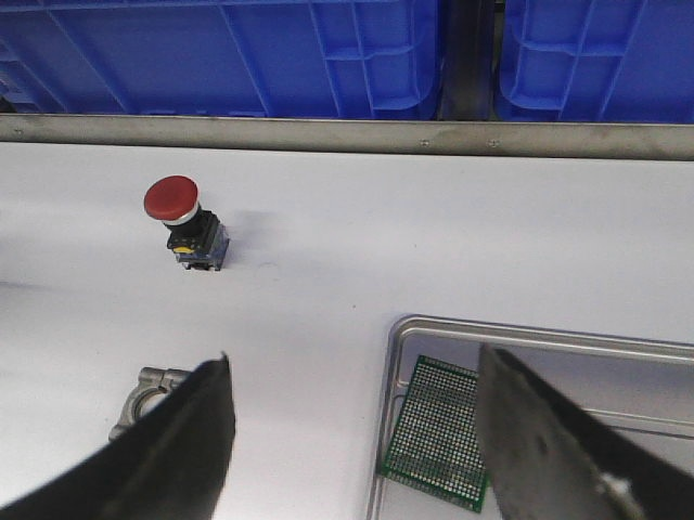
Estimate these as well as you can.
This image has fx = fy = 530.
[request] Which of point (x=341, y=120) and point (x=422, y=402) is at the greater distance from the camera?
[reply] Point (x=341, y=120).
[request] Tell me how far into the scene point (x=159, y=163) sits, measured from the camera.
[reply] 502mm.
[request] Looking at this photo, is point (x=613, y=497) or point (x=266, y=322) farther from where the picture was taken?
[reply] Point (x=266, y=322).
